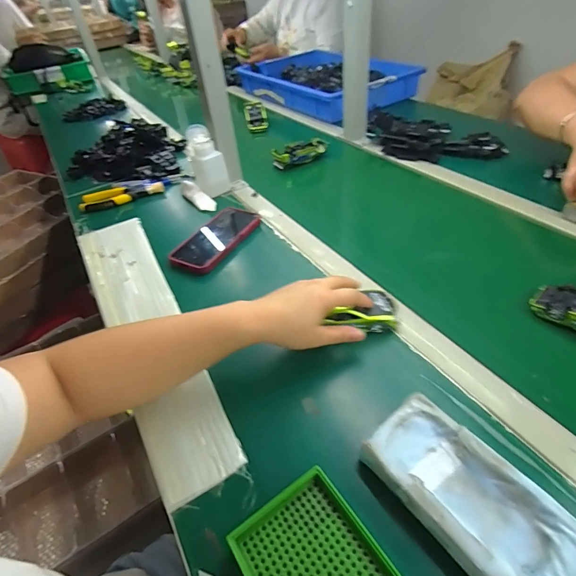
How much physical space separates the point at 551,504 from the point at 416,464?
95 mm

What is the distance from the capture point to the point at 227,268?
0.577 meters

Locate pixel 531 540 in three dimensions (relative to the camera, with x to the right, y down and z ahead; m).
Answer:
(0.176, 0.182, 0.260)

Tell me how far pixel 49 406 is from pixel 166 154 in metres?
0.696

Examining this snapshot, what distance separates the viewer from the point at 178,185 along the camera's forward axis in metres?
0.799

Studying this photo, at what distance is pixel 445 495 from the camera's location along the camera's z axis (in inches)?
11.49

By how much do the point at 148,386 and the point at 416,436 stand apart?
26.4 centimetres

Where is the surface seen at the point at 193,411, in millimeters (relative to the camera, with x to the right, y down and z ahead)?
(-101, 132, 384)

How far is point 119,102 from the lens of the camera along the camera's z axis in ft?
4.324

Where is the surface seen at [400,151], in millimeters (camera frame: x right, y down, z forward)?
(243, -296, 783)

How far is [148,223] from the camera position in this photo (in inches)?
29.37

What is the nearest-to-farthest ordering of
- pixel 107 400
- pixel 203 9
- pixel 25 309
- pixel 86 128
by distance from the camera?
pixel 107 400, pixel 203 9, pixel 25 309, pixel 86 128

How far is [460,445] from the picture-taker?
30.8 cm

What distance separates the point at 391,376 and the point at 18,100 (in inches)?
87.90

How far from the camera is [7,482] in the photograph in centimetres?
54.2

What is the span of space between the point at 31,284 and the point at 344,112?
89.1cm

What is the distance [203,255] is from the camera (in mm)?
594

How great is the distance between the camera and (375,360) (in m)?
0.421

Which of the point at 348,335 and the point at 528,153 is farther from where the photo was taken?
the point at 528,153

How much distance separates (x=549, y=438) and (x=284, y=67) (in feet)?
4.488

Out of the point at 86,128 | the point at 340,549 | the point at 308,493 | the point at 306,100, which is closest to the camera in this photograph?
the point at 340,549

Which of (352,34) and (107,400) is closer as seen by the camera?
(107,400)

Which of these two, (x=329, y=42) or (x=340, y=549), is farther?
(x=329, y=42)
